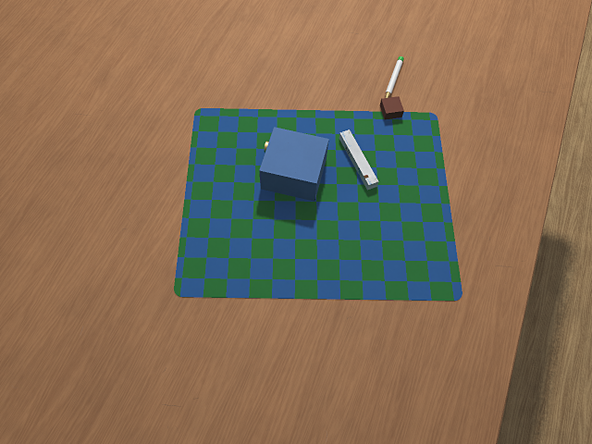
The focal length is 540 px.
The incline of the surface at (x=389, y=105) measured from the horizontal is 1°.
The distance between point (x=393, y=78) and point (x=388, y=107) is 6.2 cm.
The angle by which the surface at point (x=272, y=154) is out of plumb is 90°.
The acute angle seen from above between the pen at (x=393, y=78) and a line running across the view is 70°.
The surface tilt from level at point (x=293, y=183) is 89°.
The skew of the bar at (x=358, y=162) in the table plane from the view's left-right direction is 67°.
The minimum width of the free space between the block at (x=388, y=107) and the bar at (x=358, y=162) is 5.9 cm.
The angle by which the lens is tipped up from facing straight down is 27°.
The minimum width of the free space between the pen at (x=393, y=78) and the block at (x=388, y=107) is 0.5 cm.
